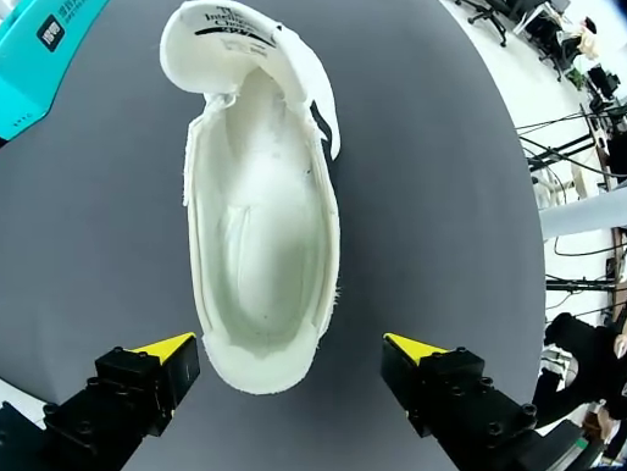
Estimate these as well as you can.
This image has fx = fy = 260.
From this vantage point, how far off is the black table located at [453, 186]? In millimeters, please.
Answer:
243
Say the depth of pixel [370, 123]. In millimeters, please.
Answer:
237
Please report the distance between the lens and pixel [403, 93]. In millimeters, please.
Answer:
250
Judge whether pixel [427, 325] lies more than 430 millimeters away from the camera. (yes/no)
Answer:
No
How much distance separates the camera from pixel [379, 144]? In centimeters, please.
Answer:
23.6
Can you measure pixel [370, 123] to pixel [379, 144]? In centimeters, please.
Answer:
2.4
